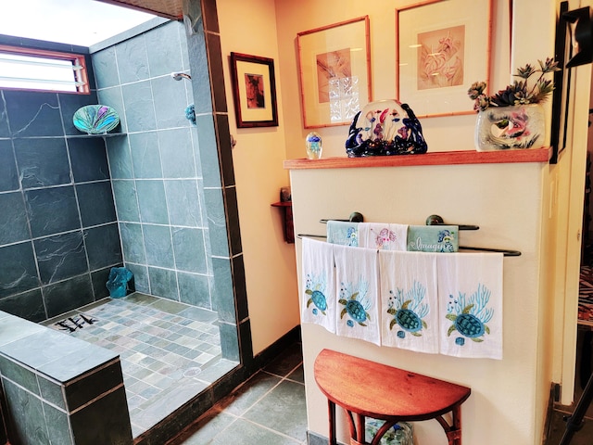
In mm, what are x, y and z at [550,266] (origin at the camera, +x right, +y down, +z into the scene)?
(1075, 186, 1661)

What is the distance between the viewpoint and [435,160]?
1259 mm

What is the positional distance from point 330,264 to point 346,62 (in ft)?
4.21

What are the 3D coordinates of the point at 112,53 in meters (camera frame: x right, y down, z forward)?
(-1.55, -1.43, 3.31)

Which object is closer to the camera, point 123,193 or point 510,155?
point 510,155

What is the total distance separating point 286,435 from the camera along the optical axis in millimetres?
1890

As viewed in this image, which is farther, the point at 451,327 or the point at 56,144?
the point at 56,144

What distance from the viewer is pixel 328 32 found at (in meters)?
2.24

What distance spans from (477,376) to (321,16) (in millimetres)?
1983

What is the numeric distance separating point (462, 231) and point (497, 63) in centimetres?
100

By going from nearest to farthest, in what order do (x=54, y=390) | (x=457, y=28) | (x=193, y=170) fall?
(x=54, y=390)
(x=457, y=28)
(x=193, y=170)

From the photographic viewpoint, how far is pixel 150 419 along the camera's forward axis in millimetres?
1884

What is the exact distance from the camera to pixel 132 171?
3445mm

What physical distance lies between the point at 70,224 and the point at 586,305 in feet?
12.4

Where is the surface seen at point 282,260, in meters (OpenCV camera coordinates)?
(-0.10, 0.26, 2.62)

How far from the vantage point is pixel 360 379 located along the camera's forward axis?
1.43 meters

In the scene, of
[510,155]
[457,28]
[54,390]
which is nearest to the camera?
[510,155]

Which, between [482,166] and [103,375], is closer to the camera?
[482,166]

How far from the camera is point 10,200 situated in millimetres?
2973

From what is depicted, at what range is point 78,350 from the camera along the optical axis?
157cm

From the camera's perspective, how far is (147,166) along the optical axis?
333 centimetres

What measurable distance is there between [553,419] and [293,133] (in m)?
2.07

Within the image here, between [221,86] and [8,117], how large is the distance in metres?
1.95
